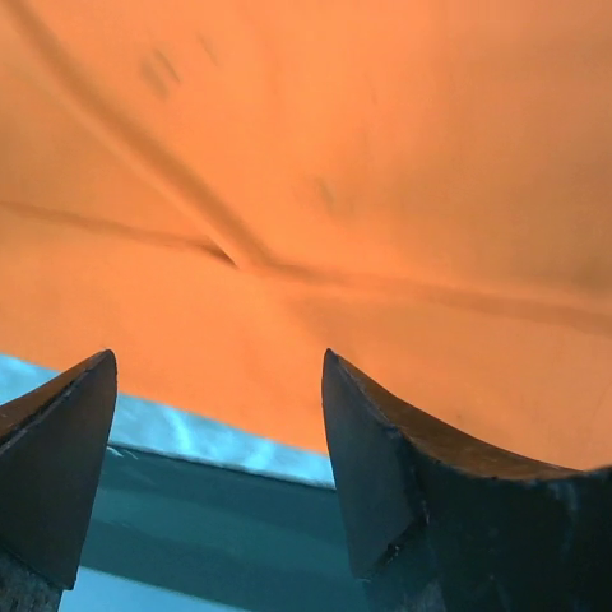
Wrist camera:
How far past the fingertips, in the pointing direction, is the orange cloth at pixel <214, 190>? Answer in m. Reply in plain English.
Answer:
The along-axis distance from the fingertips to the orange cloth at pixel <214, 190> works out to 0.116 metres.
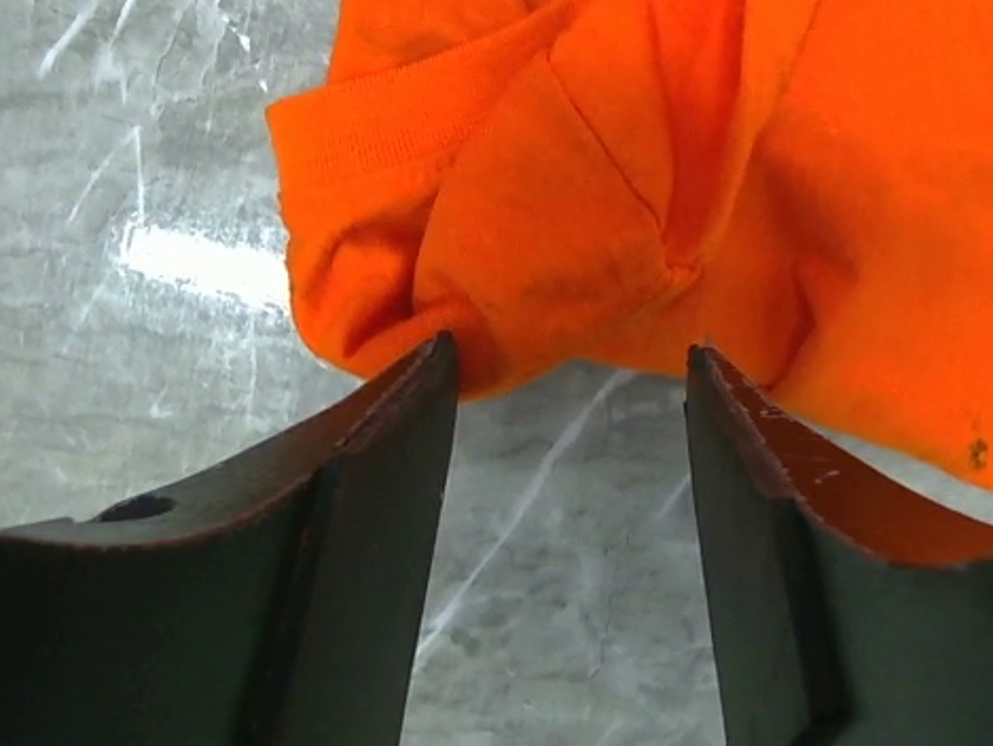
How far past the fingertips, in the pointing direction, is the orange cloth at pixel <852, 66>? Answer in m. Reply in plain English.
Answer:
The along-axis distance from the fingertips to the orange cloth at pixel <852, 66> works out to 0.059 metres.
